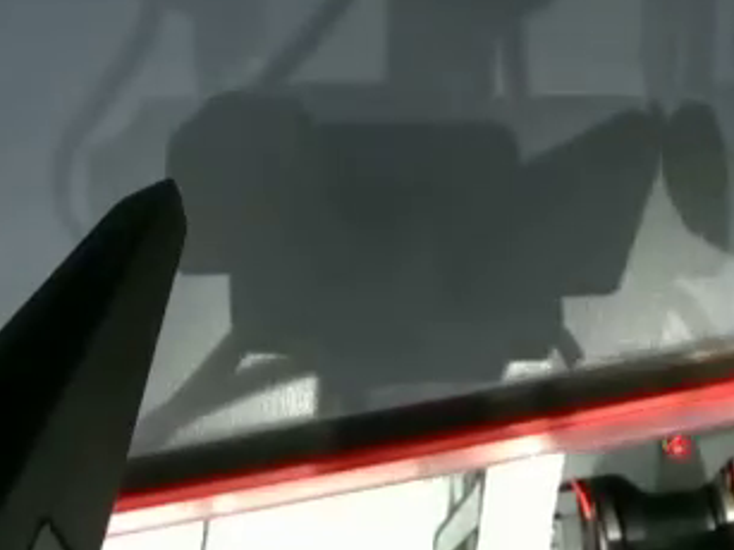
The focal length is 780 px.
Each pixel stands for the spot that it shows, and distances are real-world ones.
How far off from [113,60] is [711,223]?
130mm

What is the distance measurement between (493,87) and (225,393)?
87mm

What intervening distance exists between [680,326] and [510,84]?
64mm

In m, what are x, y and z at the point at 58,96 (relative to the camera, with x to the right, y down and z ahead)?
(-0.064, -0.037, 0.168)

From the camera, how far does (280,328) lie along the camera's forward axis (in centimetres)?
17.3

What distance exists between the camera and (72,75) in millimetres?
168

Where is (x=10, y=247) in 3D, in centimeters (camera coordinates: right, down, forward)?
(-7.5, -0.6, 17.4)

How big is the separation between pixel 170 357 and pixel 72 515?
80 millimetres

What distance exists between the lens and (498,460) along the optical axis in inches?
6.79

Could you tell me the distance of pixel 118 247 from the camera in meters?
0.12

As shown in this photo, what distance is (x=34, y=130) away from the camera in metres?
0.17

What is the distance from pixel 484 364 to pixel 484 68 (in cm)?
6.3

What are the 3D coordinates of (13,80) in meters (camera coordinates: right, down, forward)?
(-0.073, -0.041, 0.169)

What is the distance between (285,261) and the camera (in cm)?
17.1

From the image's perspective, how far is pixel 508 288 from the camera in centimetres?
16.9

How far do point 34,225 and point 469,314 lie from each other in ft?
0.31

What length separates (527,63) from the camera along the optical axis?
0.16 metres

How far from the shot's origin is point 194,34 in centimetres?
16.5
